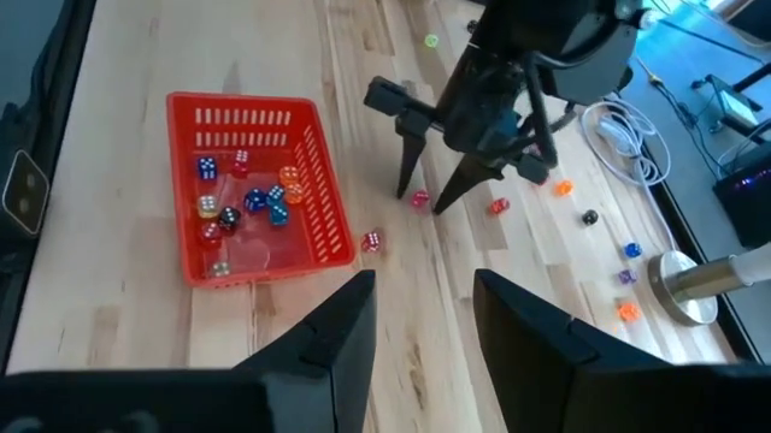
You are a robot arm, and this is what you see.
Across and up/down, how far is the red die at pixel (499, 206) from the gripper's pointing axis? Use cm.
10.9 cm right, 9.0 cm down

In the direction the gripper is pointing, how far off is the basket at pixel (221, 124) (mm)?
approx. 233 mm

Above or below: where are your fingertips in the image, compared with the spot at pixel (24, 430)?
above

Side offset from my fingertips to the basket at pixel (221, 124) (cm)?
15.5 cm left

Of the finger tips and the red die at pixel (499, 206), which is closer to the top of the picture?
the red die at pixel (499, 206)

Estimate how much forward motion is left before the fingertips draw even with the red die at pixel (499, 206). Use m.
approx. 0.325 m

